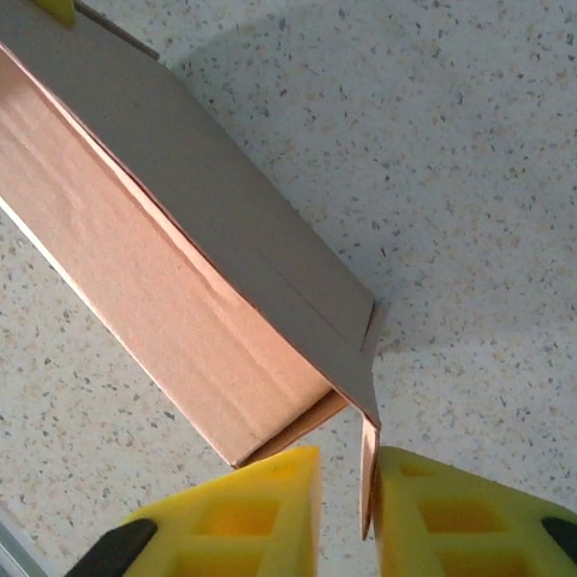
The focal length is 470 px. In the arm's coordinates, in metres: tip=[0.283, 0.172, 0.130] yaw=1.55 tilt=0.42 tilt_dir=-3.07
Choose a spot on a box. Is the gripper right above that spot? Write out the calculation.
Box: at (65, 159)
Where the gripper would land: (354, 357)
Offset right in the picture ≈ -0.064 m
Offset up in the picture ≈ 0.066 m
Picture right, in the arm's axes = (cos(yaw), sin(yaw)) = (cos(1.55), sin(1.55)) = (0.021, 1.000)
Picture up, in the arm's axes = (-sin(yaw), cos(yaw)) = (-1.000, 0.021)
Move = offset right * picture right + offset up * picture up = -0.064 * (0.021, 1.000) + 0.066 * (-1.000, 0.021) = (-0.067, -0.063) m
Goal = tip + move = (0.283, 0.172) + (-0.067, -0.063) = (0.216, 0.109) m
Length of the move = sqrt((-0.067)^2 + (-0.063)^2) = 0.092 m
Lined up (within 0.02 m)? 0.092 >= 0.02, so no
